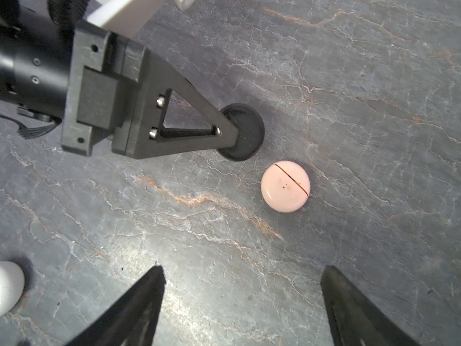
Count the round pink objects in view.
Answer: There is one round pink object.
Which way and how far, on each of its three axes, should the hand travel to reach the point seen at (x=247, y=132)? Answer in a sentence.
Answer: Using the gripper's own axes, the move from the fingertips to the point seen at (x=247, y=132) is 0.007 m right, 0.034 m up and 0.109 m forward.
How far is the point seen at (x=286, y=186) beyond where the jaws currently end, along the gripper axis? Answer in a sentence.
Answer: Measured along the approach axis, the fingertips are short of the point seen at (x=286, y=186) by 0.101 m.
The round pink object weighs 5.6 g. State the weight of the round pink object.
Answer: 5.6 g
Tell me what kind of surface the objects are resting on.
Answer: They are on a grey, marble-patterned surface with rusty-brown and pale veins.
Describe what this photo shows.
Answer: A black robotic arm or tool with a round, dark tip reaches in from the upper left over a stone-patterned surface. Near its tip sits a small, round, pale pink object with a dark line across it. Part of a white rounded object shows at the left edge, and two dark gripper fingers show at the bottom.
